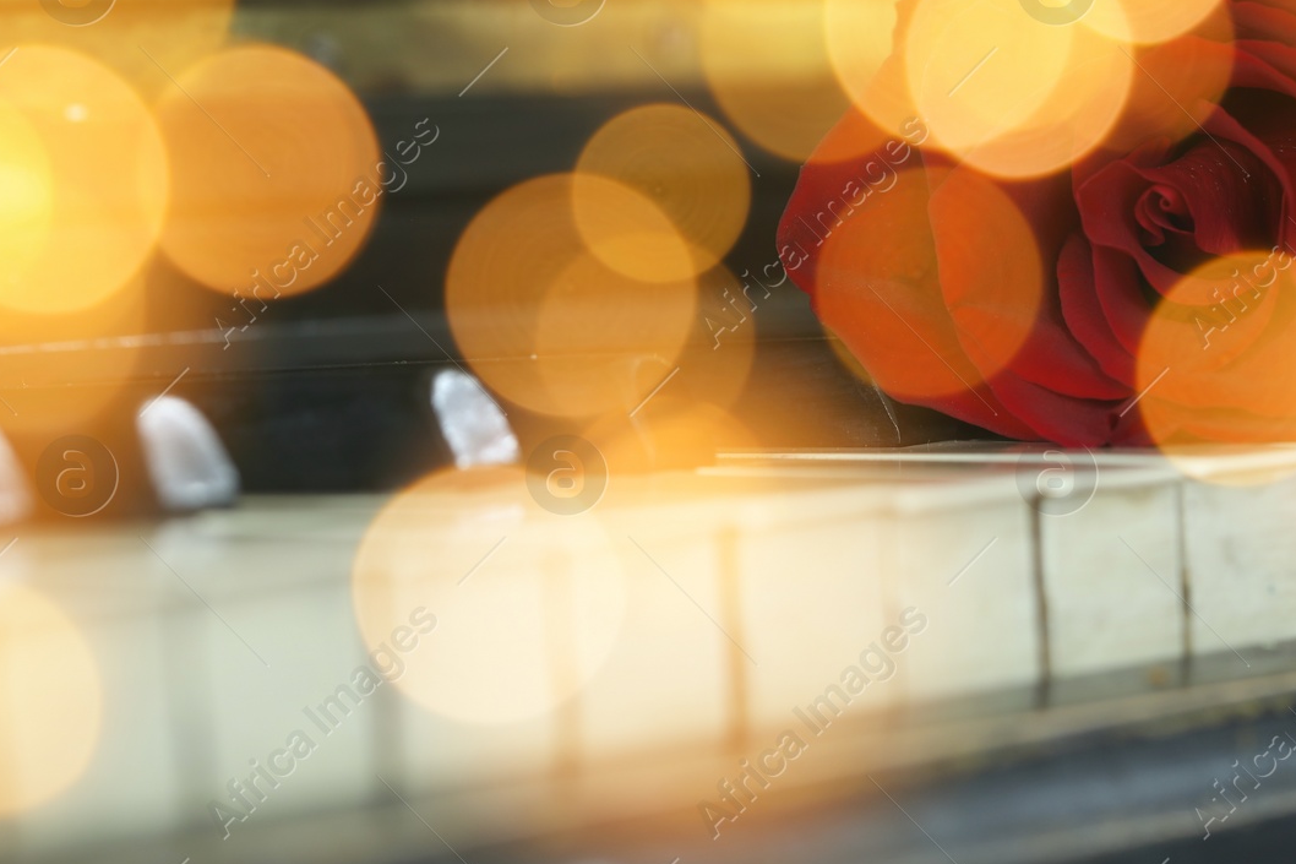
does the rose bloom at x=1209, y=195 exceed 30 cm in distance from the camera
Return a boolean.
false
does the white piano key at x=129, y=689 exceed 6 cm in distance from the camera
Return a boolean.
true
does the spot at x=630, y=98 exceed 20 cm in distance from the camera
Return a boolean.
true
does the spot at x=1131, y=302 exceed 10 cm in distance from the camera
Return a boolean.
true
